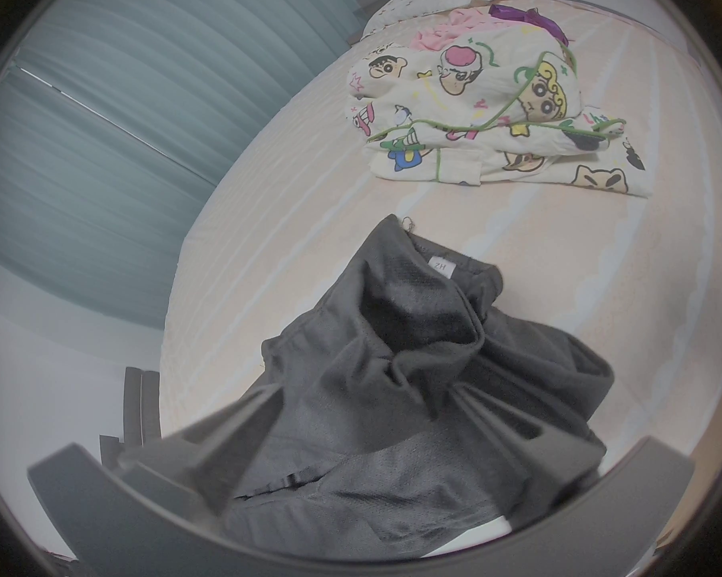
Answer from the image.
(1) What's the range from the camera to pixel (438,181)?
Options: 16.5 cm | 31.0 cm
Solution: 16.5 cm
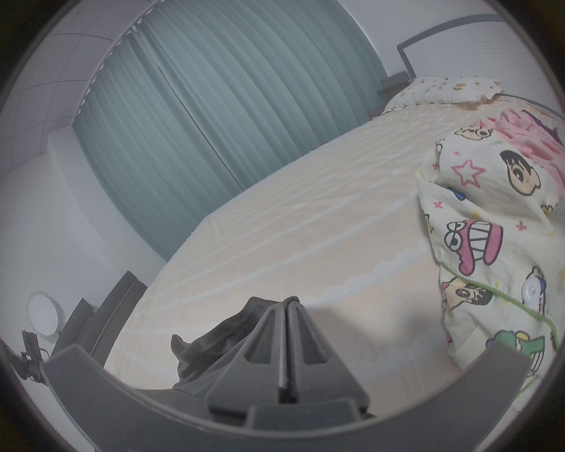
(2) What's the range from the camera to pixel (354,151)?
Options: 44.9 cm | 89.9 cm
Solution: 44.9 cm
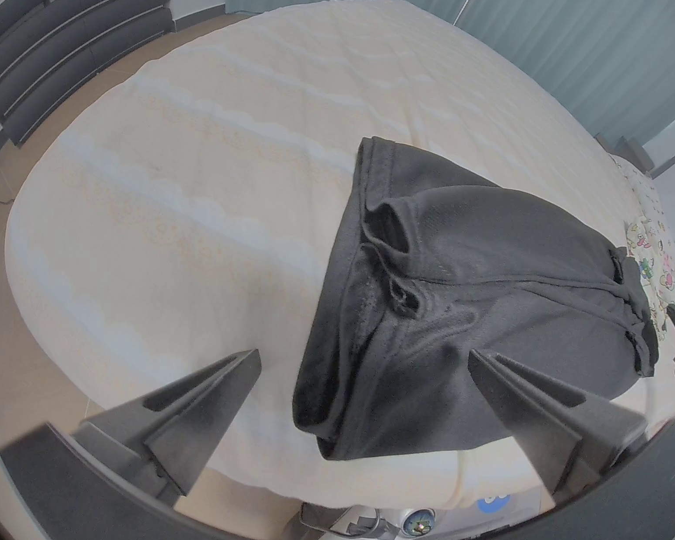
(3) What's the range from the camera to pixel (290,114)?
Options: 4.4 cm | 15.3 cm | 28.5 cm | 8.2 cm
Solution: 15.3 cm
